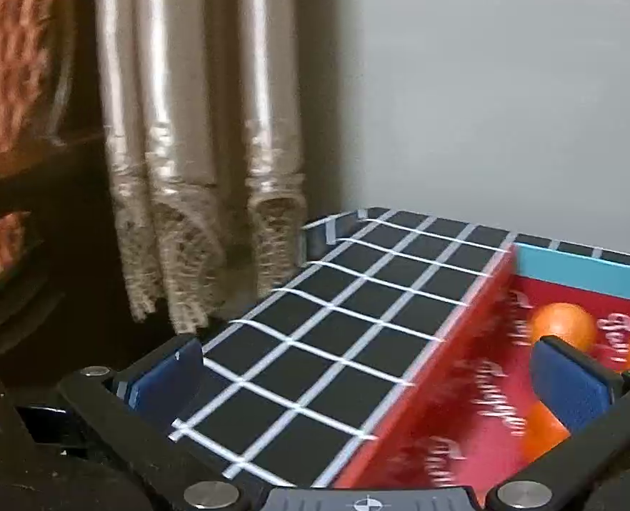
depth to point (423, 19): 48 cm
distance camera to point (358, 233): 47 cm
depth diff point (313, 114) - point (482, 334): 32 cm
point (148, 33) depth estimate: 46 cm
